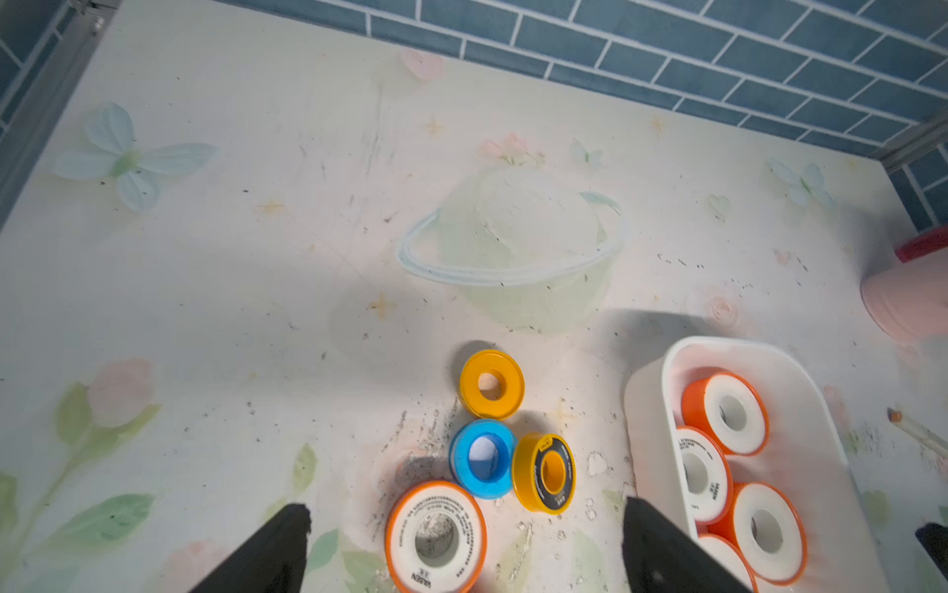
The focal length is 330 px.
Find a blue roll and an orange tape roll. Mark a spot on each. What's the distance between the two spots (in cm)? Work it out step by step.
Blue roll: at (482, 474), depth: about 26.4 cm
Orange tape roll: at (722, 406), depth: about 32.6 cm
Gap across the image: about 24.3 cm
Depth gap = 32.6 - 26.4 = 6.2 cm
Distance = sqrt(gap across the image^2 + depth gap^2) = sqrt(24.3^2 + 6.2^2) = 25.1 cm
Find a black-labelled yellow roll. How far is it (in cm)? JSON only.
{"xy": [544, 468], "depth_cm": 26.6}
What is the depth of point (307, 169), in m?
0.331
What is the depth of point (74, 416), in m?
0.229
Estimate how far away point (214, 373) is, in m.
0.256
